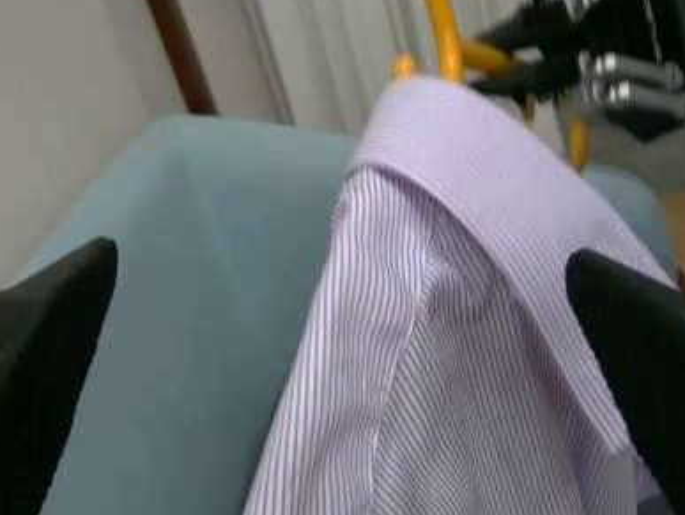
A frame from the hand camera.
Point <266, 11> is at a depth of 1261 mm.
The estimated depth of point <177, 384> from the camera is 768 mm.
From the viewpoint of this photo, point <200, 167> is 837 mm away.
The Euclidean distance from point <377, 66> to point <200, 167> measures 575 mm.
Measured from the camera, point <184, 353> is 786 mm away.
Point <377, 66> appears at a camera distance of 1286 mm.
